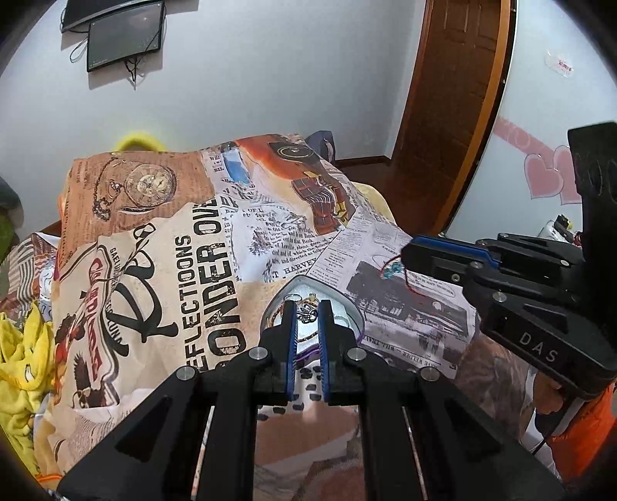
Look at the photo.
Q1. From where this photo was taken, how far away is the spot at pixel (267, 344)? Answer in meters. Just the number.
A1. 0.089

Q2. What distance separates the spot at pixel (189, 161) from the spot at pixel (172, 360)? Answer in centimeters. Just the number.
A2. 60.2

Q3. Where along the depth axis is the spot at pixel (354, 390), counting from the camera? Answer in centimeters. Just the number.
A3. 6.6

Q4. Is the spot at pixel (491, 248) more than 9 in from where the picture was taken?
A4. No.

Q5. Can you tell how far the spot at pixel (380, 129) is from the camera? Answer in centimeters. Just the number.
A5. 186.2

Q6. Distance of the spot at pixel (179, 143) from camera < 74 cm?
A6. No.

